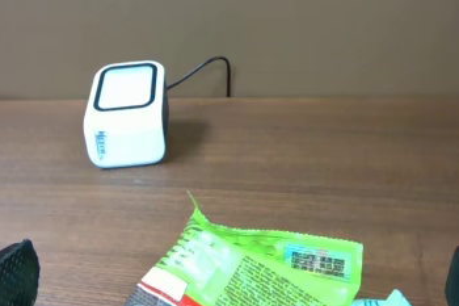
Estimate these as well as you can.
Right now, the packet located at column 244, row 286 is 16.7 centimeters from the gripper tips.
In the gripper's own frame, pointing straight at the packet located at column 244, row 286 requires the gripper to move down.
